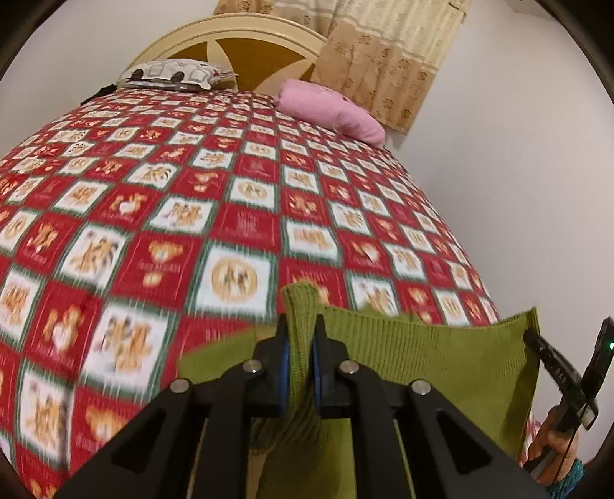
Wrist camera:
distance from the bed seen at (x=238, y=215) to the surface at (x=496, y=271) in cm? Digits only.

151.3

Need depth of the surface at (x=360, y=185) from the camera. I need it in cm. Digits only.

57.7

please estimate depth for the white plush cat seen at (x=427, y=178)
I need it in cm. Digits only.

not found

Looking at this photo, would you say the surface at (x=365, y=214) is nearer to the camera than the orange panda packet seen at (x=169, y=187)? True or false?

not in the image

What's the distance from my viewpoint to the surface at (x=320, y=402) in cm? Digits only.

6.4

